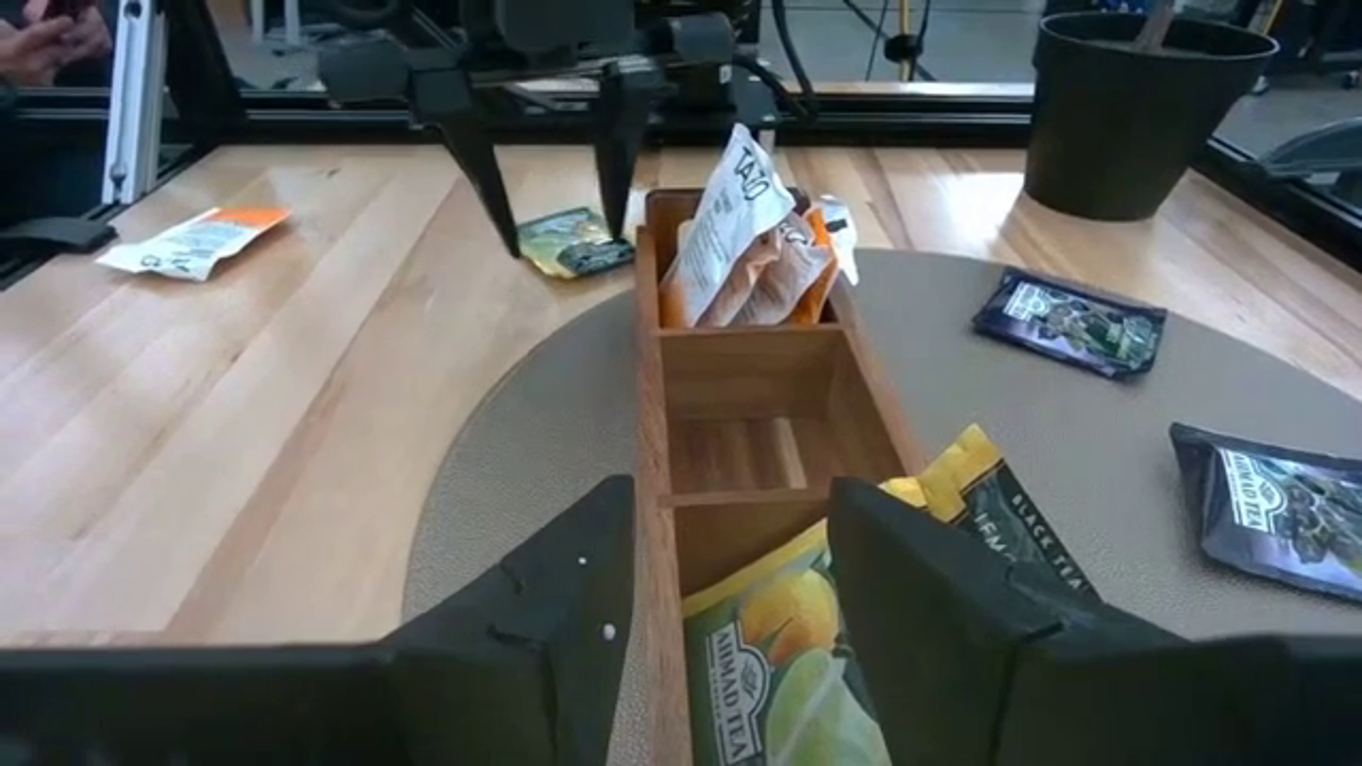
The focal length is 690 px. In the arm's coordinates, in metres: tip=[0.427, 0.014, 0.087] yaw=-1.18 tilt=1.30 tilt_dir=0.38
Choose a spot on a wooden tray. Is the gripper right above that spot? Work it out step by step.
Wooden tray: pixel (769, 407)
Where the gripper would land: (719, 746)
Gap right in the picture ≈ 0.025 m
Gap up in the picture ≈ 0.127 m
Picture right, in the arm's axes = (cos(yaw), sin(yaw)) = (cos(-1.18), sin(-1.18)) = (0.381, -0.925)
Picture up, in the arm's axes = (-sin(yaw), cos(yaw)) = (0.925, 0.381)
Move = gap right × picture right + gap up × picture up = 0.025 × (0.381, -0.925) + 0.127 × (0.925, 0.381) = (0.127, 0.025) m
New position = tip + move = (0.427, 0.014) + (0.127, 0.025) = (0.554, 0.039) m
Distance to move = √(0.127² + 0.025²) = 0.129 m
Lined up (within 0.02 m)? 0.129 ≥ 0.02, so no
